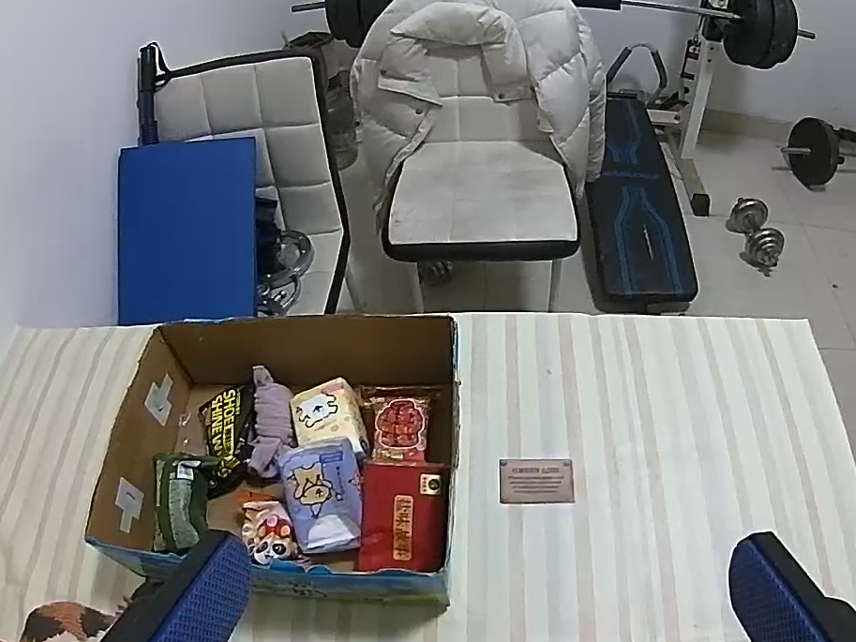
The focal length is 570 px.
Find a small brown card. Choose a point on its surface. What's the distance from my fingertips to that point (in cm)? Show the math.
Where the fingertips would meet: pixel (496, 529), depth ≈ 12.9 cm
Small brown card: pixel (537, 482), depth ≈ 56.1 cm
Ahead = object depth − fingertip depth = 56.1 − 12.9 = 43.2 cm
Right of the fingertips ≈ 4.4 cm
Down from the fingertips ≈ 7.3 cm
Straight-line distance = √(ahead² + right² + down²) = √(43.2² + 4.4² + 7.3²) = 44.0 cm
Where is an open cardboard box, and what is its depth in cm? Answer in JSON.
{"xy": [127, 447], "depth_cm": 48.4}
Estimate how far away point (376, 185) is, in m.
1.425
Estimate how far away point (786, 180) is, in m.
2.000
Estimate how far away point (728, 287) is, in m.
1.664
